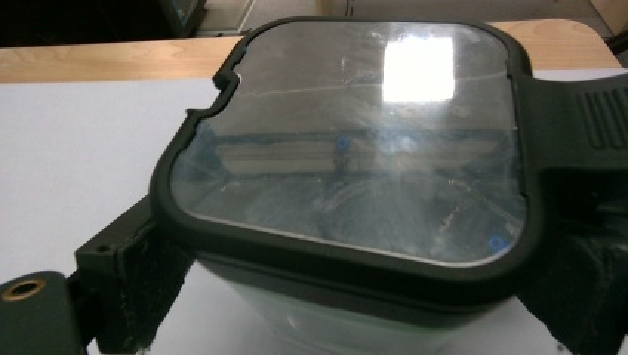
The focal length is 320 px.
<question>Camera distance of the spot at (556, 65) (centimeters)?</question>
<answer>Around 22.7cm.</answer>
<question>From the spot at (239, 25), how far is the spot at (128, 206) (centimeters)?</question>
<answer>I get 166.4cm.</answer>
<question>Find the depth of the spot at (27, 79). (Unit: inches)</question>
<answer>The camera is 12.0in from the spot at (27, 79).</answer>
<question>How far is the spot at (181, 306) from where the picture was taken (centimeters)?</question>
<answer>13.7cm, roughly.</answer>
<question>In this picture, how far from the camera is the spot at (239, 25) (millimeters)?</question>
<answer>Close to 1618mm.</answer>
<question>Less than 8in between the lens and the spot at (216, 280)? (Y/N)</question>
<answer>Y</answer>
